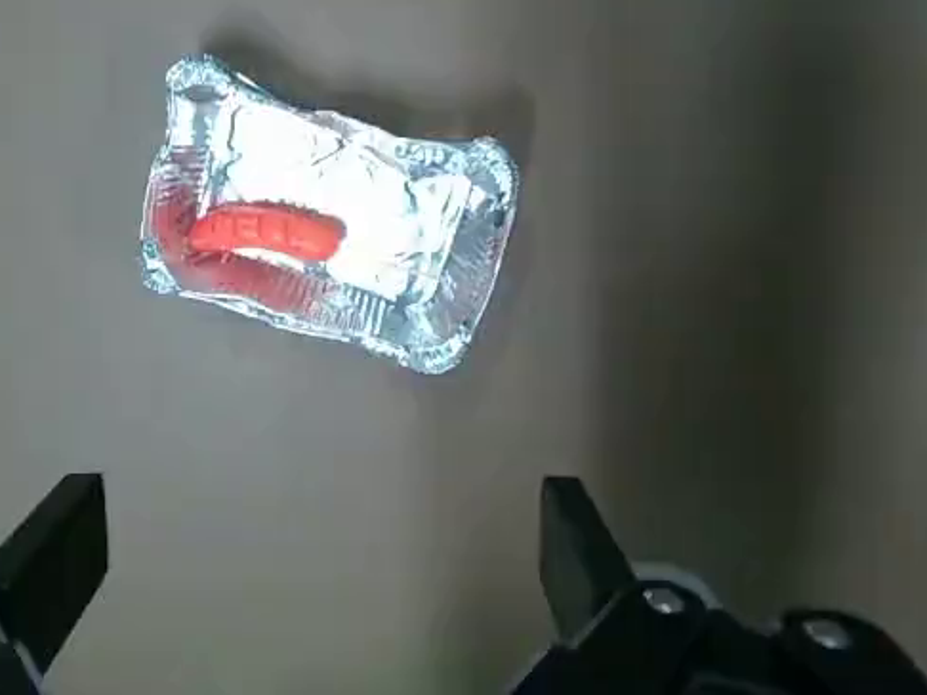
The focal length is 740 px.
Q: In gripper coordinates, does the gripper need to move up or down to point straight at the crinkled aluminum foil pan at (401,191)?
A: up
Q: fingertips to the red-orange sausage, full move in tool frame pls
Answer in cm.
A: left 7.2 centimetres; up 1.6 centimetres; forward 34.2 centimetres
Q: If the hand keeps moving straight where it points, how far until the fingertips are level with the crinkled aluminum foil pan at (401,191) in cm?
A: 32.3 centimetres
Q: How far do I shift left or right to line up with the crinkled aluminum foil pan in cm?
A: right 2.4 centimetres
